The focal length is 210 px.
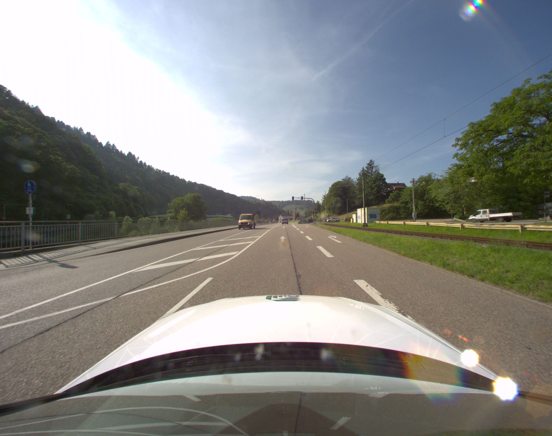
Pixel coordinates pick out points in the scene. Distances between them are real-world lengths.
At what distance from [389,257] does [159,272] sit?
7.36 meters

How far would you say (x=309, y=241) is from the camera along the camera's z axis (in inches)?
499

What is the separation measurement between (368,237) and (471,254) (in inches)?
215

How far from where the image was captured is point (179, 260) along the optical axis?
7.43m

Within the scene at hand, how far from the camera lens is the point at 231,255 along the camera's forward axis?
8381mm

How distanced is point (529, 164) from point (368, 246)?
17417mm

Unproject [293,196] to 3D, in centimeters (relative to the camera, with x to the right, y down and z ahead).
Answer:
(302, -445, 4585)

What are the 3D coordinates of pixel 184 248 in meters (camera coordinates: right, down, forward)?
(-4.86, 1.58, 10.56)

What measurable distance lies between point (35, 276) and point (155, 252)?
3820 millimetres

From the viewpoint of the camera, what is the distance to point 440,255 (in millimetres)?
5959

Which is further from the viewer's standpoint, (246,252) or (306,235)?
(306,235)

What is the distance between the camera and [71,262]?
7.22 metres

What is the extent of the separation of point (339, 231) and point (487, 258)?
1219 centimetres

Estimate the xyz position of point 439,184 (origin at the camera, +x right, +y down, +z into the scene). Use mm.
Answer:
(35867, -7224, 46540)

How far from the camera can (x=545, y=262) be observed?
418 cm

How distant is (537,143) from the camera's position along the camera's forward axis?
15163 mm

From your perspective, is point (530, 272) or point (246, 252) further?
point (246, 252)

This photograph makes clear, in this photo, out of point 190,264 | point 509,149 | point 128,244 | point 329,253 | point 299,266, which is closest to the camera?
point 299,266

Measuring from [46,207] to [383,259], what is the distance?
91.3m

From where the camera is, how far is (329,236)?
1548 centimetres

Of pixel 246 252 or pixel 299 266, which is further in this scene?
pixel 246 252

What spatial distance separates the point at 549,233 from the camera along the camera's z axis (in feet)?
34.5

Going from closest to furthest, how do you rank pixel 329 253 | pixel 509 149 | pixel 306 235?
pixel 329 253
pixel 306 235
pixel 509 149
